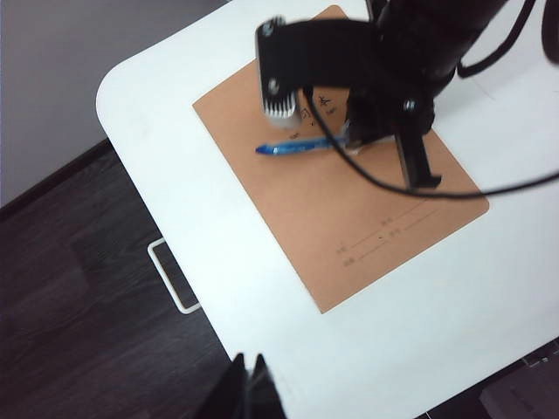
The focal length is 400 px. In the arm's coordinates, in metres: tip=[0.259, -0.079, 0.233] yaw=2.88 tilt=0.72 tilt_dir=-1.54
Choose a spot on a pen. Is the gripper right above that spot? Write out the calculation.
Pen: at (286, 147)
Where the gripper would land: (350, 305)
Error right in the image ≈ -0.058 m
Error up in the image ≈ 0.147 m
Image right, in the arm's axes = (cos(yaw), sin(yaw)) = (cos(2.88), sin(2.88)) = (-0.966, 0.259)
Image up, in the arm's axes = (-sin(yaw), cos(yaw)) = (-0.259, -0.966)
Move = error right · image right + error up · image up = -0.058 · (-0.966, 0.259) + 0.147 · (-0.259, -0.966) = (0.018, -0.157) m
Goal = tip + move = (0.259, -0.079) + (0.018, -0.157) = (0.277, -0.236) m
Distance to move = √(0.018² + (-0.157)²) = 0.158 m
Lined up (within 0.02 m)? 0.158 ≥ 0.02, so no
